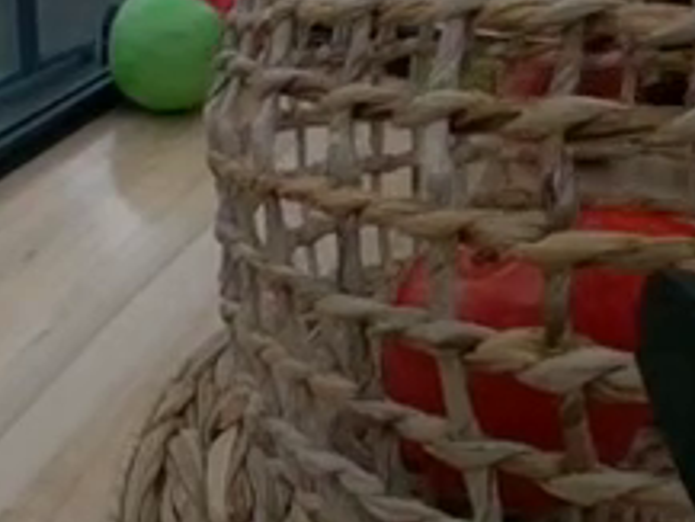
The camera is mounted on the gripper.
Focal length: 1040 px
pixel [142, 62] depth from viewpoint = 60 cm.
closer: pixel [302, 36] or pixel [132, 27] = Pixel [302, 36].
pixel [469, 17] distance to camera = 17 cm.
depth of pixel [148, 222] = 50 cm.
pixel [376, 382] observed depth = 19 cm.
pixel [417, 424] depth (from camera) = 18 cm.
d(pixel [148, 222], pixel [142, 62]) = 14 cm.
